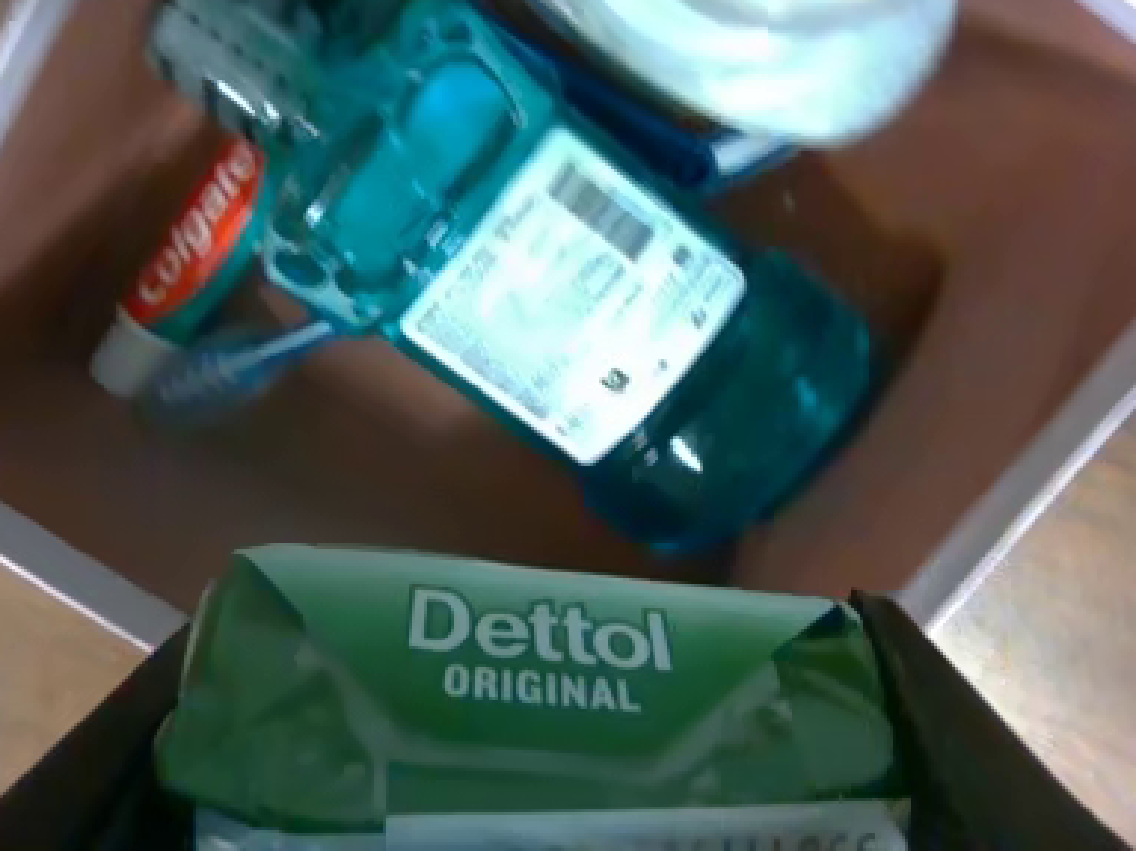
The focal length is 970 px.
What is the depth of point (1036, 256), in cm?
20.5
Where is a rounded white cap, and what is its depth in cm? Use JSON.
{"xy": [131, 351], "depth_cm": 24.8}
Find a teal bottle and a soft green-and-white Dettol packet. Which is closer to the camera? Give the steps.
Teal bottle: pixel (479, 238), depth: about 21.0 cm
Soft green-and-white Dettol packet: pixel (440, 701), depth: about 7.0 cm
Comparison: 7.0 < 21.0
Closer to the camera: soft green-and-white Dettol packet
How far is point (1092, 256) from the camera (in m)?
0.186
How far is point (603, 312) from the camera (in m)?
0.215
